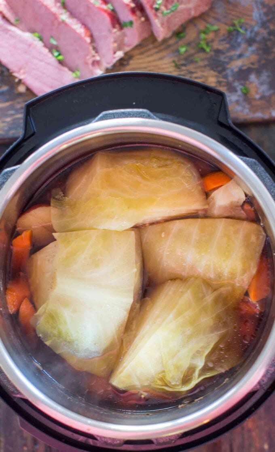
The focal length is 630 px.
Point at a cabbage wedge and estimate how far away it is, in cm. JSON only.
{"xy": [128, 190], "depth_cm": 49.4}
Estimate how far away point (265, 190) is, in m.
0.458
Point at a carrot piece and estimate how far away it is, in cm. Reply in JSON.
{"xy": [260, 281], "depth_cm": 50.2}
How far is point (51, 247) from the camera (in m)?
0.501
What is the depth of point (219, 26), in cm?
61.3
